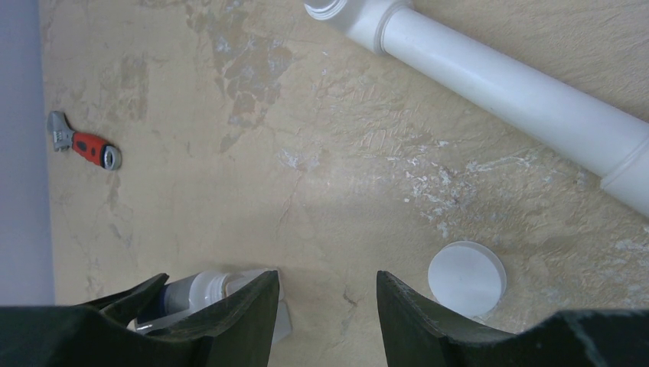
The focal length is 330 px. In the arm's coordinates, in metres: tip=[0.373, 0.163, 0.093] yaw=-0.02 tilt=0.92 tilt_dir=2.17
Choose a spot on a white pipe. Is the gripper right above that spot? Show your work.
White pipe: pixel (595, 134)
Where the gripper would land: (402, 240)
Offset right in the picture ~ 0.096 m
Offset up in the picture ~ 0.057 m
Picture right, in the arm's axes = (cos(yaw), sin(yaw)) = (cos(-0.02), sin(-0.02)) = (1.000, -0.020)
Picture up, in the arm's axes = (-sin(yaw), cos(yaw)) = (0.020, 1.000)
Move = offset right * picture right + offset up * picture up = 0.096 * (1.000, -0.020) + 0.057 * (0.020, 1.000) = (0.097, 0.055) m
Goal = tip + move = (0.373, 0.163) + (0.097, 0.055) = (0.470, 0.218) m
Distance to move = sqrt(0.097**2 + 0.055**2) = 0.112 m
Lined up (within 0.02 m)? 0.112 >= 0.02, so no
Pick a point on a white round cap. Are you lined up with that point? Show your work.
White round cap: pixel (467, 277)
Where the gripper would land: (402, 240)
Offset right in the picture ~ 0.042 m
Offset up in the picture ~ -0.014 m
Picture right, in the arm's axes = (cos(yaw), sin(yaw)) = (cos(-0.02), sin(-0.02)) = (1.000, -0.020)
Picture up, in the arm's axes = (-sin(yaw), cos(yaw)) = (0.020, 1.000)
Move = offset right * picture right + offset up * picture up = 0.042 * (1.000, -0.020) + (-0.014) * (0.020, 1.000) = (0.042, -0.015) m
Goal = tip + move = (0.373, 0.163) + (0.042, -0.015) = (0.415, 0.148) m
Distance to move = sqrt(0.042**2 + (-0.015)**2) = 0.045 m
Lined up (within 0.02 m)? 0.045 >= 0.02, so no
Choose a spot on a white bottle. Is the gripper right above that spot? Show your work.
White bottle: pixel (194, 292)
Where the gripper would land: (402, 240)
Offset right in the picture ~ -0.140 m
Offset up in the picture ~ -0.045 m
Picture right, in the arm's axes = (cos(yaw), sin(yaw)) = (cos(-0.02), sin(-0.02)) = (1.000, -0.020)
Picture up, in the arm's axes = (-sin(yaw), cos(yaw)) = (0.020, 1.000)
Move = offset right * picture right + offset up * picture up = -0.140 * (1.000, -0.020) + (-0.045) * (0.020, 1.000) = (-0.141, -0.042) m
Goal = tip + move = (0.373, 0.163) + (-0.141, -0.042) = (0.232, 0.121) m
Distance to move = sqrt((-0.141)**2 + (-0.042)**2) = 0.147 m
Lined up (within 0.02 m)? 0.147 >= 0.02, so no
